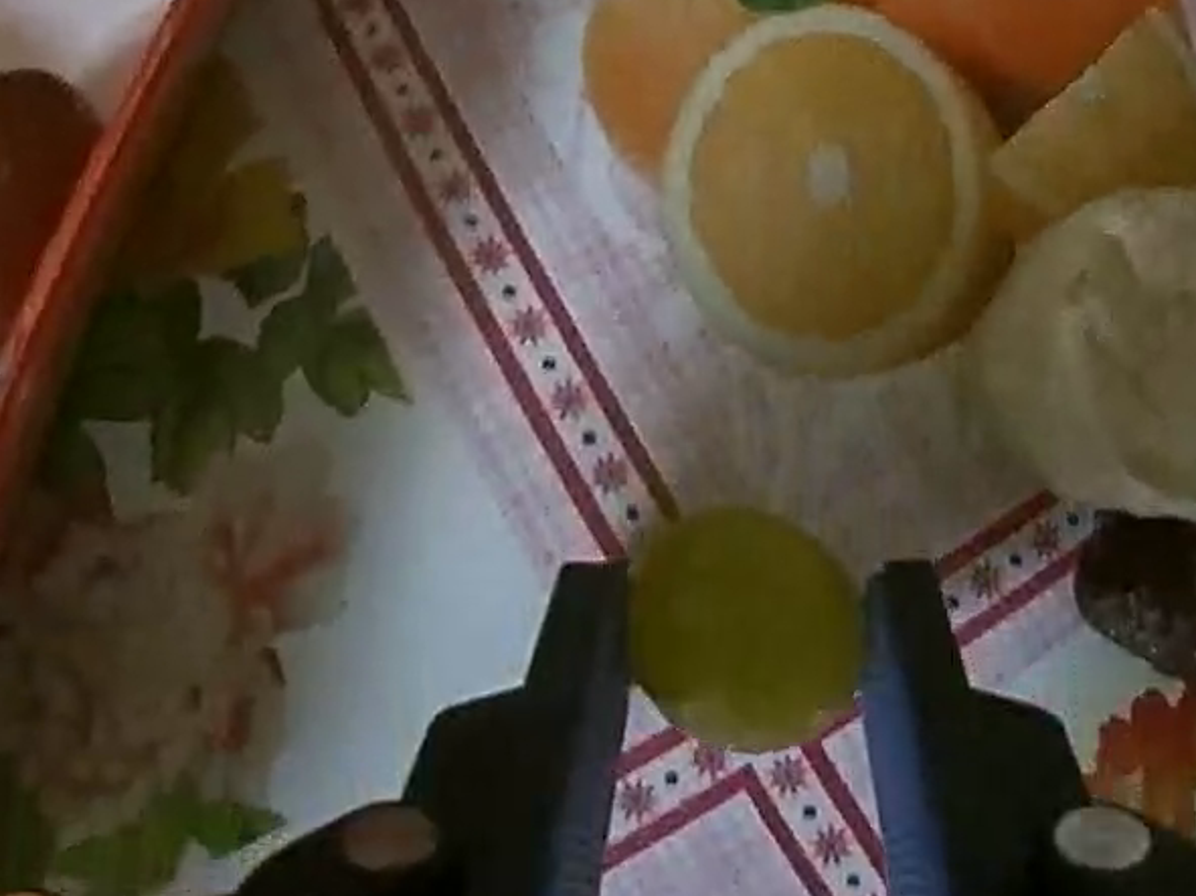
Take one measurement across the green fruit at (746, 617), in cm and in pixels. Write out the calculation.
True size ≈ 2.4 cm
Opposite edges: (746, 506), (746, 753)
Size in pixels = 753 − 506 = 247 px
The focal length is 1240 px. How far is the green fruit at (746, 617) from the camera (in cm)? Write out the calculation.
Distance = focal length × true size ÷ size in pixels = 1240 × 2.4 ÷ 247 = 12.0 cm
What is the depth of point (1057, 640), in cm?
13.7
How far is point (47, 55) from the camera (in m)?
0.127
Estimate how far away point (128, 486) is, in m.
0.120
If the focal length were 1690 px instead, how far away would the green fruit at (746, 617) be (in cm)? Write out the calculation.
Distance = focal length × true size ÷ size in pixels = 1690 × 2.4 ÷ 247 = 16.4 cm
